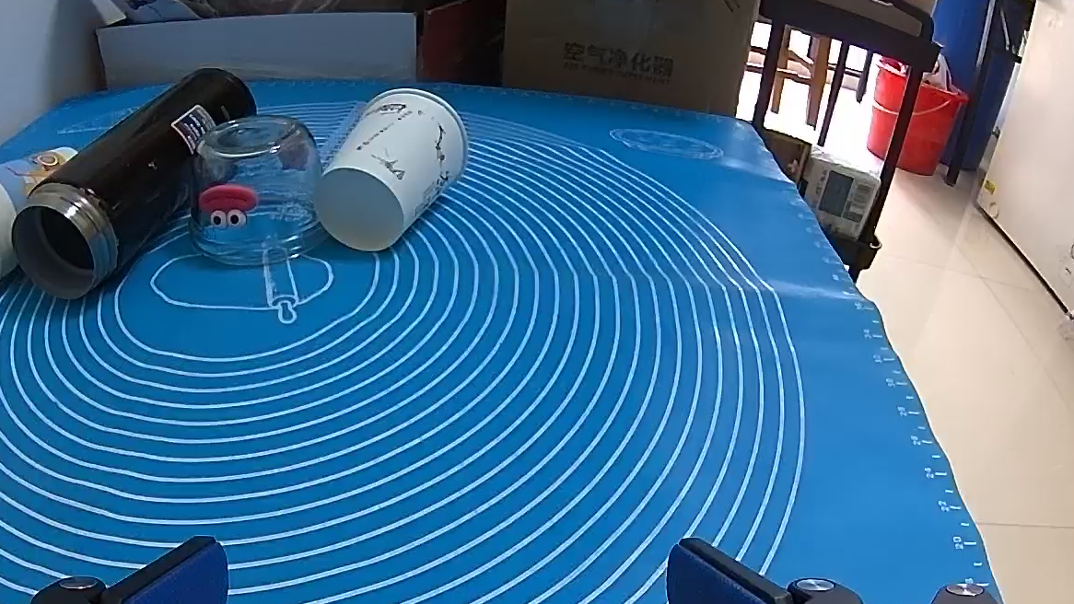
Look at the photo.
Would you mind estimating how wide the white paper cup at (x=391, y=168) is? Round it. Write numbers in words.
two inches
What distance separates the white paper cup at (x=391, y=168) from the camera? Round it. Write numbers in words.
thirteen inches
